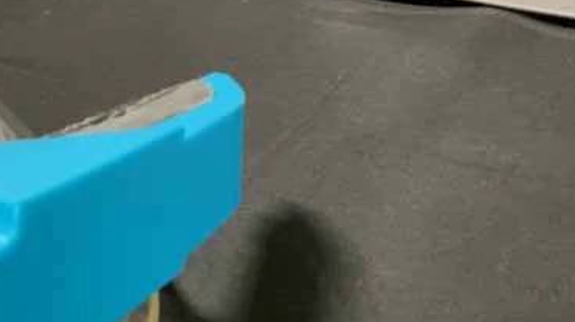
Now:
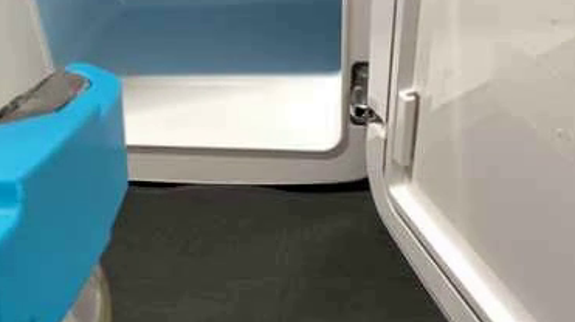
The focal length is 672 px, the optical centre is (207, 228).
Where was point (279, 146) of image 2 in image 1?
out of view
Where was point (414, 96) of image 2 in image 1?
out of view
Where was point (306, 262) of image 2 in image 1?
out of view
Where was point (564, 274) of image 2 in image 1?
out of view
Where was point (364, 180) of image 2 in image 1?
out of view
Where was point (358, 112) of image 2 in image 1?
out of view
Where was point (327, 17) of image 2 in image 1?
out of view
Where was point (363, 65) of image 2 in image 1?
out of view
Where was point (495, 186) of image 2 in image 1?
out of view
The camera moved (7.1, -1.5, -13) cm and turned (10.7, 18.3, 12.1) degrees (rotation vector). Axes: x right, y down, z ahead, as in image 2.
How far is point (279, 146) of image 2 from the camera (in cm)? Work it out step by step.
In image 1: out of view, so can't triangulate
Depth ≈ 37.9 cm
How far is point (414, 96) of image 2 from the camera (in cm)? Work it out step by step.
In image 1: out of view, so can't triangulate
Depth ≈ 28.9 cm
